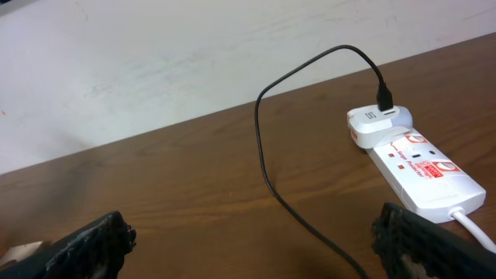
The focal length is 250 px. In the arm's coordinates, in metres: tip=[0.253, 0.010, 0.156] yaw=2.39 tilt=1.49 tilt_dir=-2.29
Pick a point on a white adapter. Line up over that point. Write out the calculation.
White adapter: at (377, 127)
Going straight down, the gripper lands: below the picture
Gap right in the picture ~ 0.130 m
Gap up in the picture ~ 0.205 m
Picture right, in the arm's axes = (cos(yaw), sin(yaw)) = (cos(2.39), sin(2.39)) = (-0.731, 0.683)
Picture up, in the arm's axes = (-sin(yaw), cos(yaw)) = (-0.683, -0.731)
Move = gap right * picture right + gap up * picture up = 0.130 * (-0.731, 0.683) + 0.205 * (-0.683, -0.731) = (-0.235, -0.061) m
New position = tip + move = (0.253, 0.010) + (-0.235, -0.061) = (0.018, -0.051) m
Length of the move = sqrt((-0.235)**2 + (-0.061)**2) = 0.243 m
Lined up before moving (within 0.02 m)? 0.243 >= 0.02, so no
